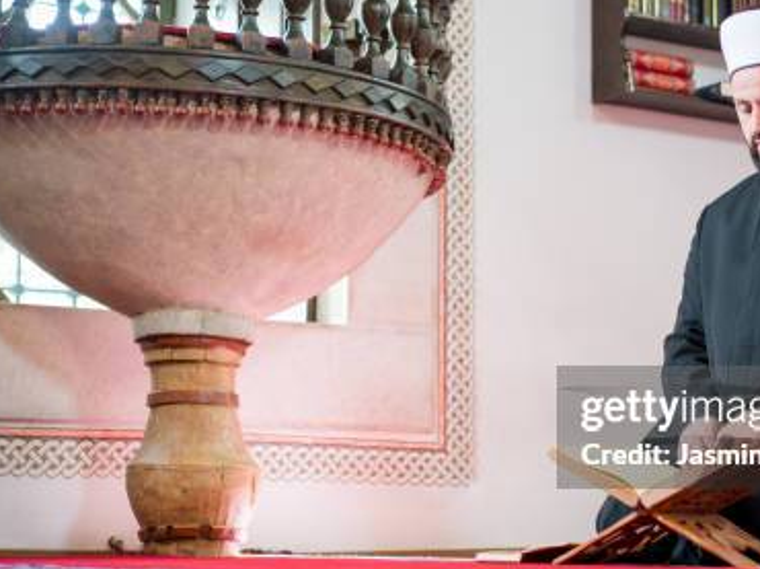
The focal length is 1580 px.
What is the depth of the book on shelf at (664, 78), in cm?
528.1
